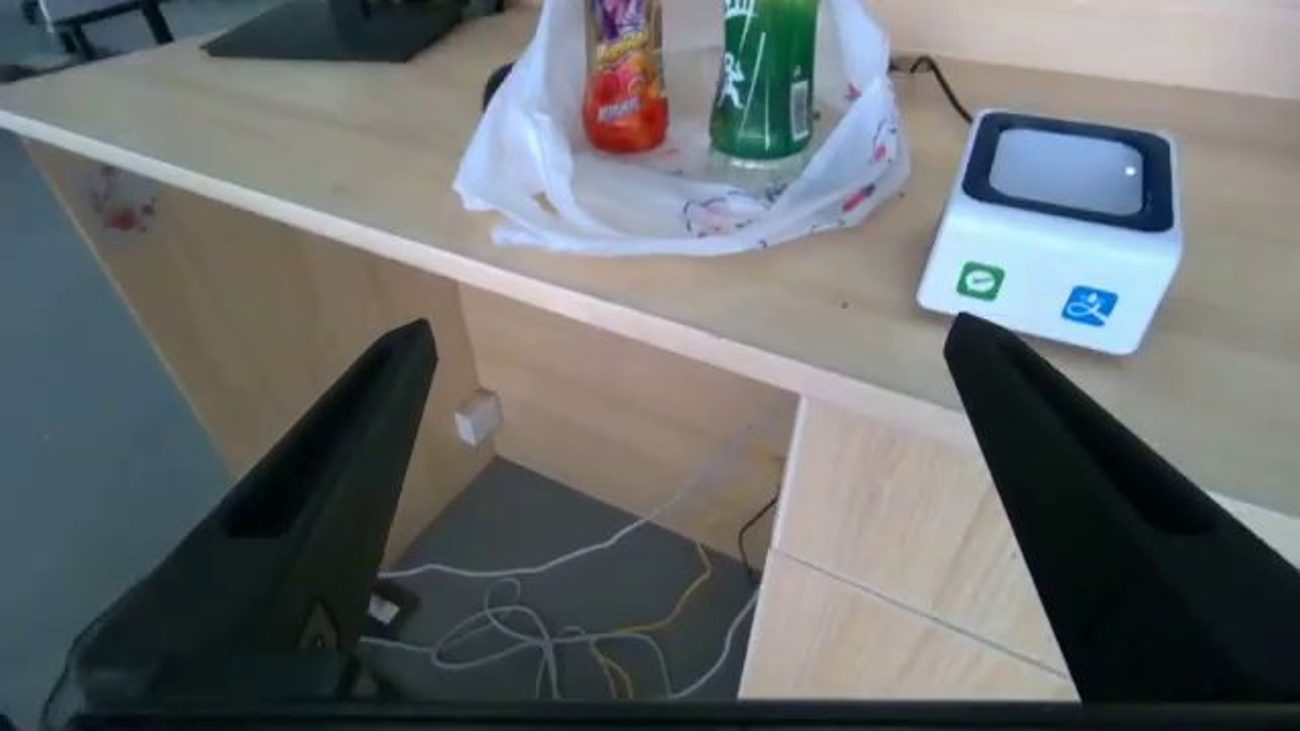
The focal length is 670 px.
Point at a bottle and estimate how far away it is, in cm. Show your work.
Position in the image: (624, 102)
Opposite edges: (588, 76), (663, 76)
Apparent size = 663 − 588 = 75 px
Physical size ≈ 5.2 cm
Distance from the camera = focal length × physical size ÷ apparent size = 670 × 5.2 ÷ 75 = 46.5 cm
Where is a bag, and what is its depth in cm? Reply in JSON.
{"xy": [590, 202], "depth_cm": 40.5}
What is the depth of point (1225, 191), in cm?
43.4
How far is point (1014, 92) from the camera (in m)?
0.568
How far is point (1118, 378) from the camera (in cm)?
31.5
